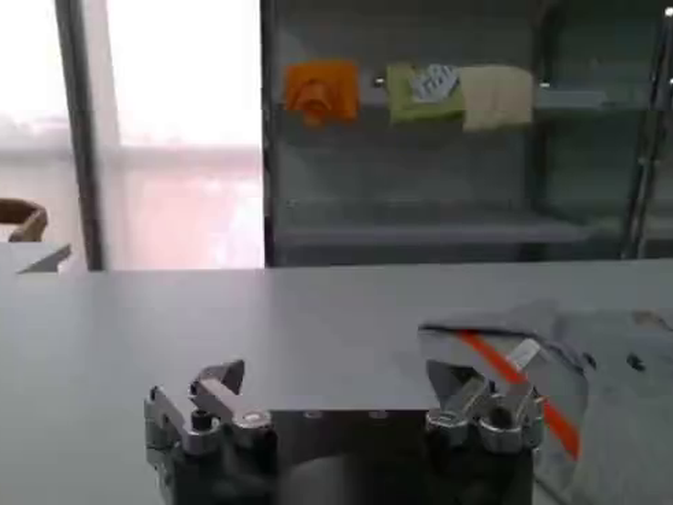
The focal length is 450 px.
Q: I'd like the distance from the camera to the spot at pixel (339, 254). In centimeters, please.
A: 159.2 cm
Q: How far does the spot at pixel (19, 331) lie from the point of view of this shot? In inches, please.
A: 17.4 in
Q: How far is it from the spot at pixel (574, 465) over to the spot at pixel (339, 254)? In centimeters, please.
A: 132.7 cm
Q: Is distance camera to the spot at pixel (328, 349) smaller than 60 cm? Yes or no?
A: yes
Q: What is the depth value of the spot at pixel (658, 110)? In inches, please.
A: 45.2 in
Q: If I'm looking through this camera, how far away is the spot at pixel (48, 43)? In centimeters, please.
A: 157.4 cm
